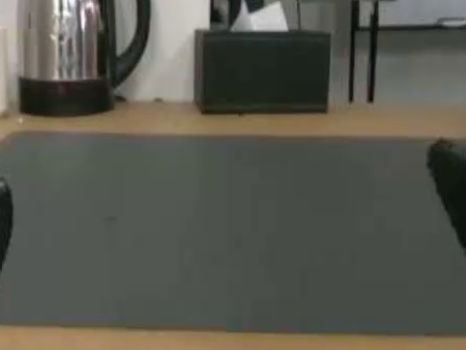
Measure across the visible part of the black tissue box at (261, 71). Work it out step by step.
Physical span ≈ 20.7 cm
Edges: (195, 71), (329, 71)
Span in the image = 329 − 195 = 134 px
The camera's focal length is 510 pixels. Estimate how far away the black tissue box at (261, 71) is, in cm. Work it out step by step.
Distance from the camera = focal length × physical span / span in the image = 510 × 20.7 / 134 = 78.8 cm
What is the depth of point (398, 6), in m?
2.691
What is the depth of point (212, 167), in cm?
51.3
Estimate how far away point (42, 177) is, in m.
0.477
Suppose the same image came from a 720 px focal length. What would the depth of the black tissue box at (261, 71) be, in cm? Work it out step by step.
Distance from the camera = focal length × physical span / span in the image = 720 × 20.7 / 134 = 111.2 cm
